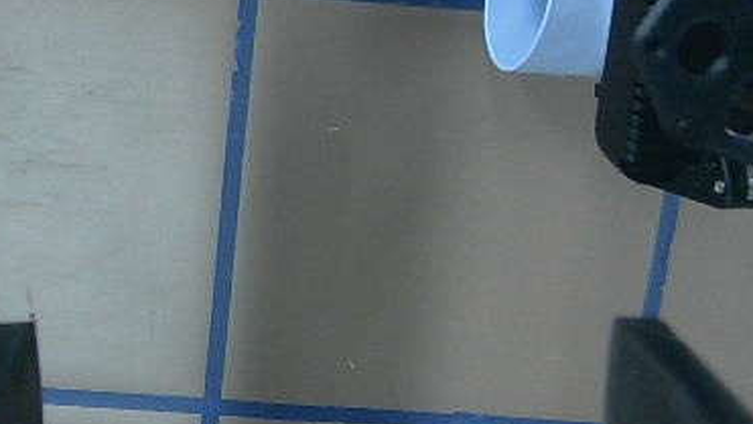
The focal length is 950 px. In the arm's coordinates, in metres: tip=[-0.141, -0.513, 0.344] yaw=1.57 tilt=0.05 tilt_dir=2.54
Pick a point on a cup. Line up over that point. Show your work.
Cup: pixel (551, 33)
Where the gripper would land: (271, 77)
Error right in the image ≈ 0.124 m
Error up in the image ≈ 0.027 m
Image right, in the arm's axes = (cos(yaw), sin(yaw)) = (cos(1.57), sin(1.57)) = (0.001, 1.000)
Image up, in the arm's axes = (-sin(yaw), cos(yaw)) = (-1.000, 0.001)
Move = error right × image right + error up × image up = 0.124 × (0.001, 1.000) + 0.027 × (-1.000, 0.001) = (-0.027, 0.124) m
Target = tip + move = (-0.141, -0.513) + (-0.027, 0.124) = (-0.168, -0.389) m
Distance to move = √((-0.027)² + 0.124²) = 0.127 m
Lined up to begin with (within 0.02 m)? 0.127 ≥ 0.02, so no
